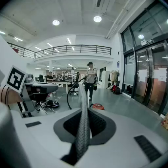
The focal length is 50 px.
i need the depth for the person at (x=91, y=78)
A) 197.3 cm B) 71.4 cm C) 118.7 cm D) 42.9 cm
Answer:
A
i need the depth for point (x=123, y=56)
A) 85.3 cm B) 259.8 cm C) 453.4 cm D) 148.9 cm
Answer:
B
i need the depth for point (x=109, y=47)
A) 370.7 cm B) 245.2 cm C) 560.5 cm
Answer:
A
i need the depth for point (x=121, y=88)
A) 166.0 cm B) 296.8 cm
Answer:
B
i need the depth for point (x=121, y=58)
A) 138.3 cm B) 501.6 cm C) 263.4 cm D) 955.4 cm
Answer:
C
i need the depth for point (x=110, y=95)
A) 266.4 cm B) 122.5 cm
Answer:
A
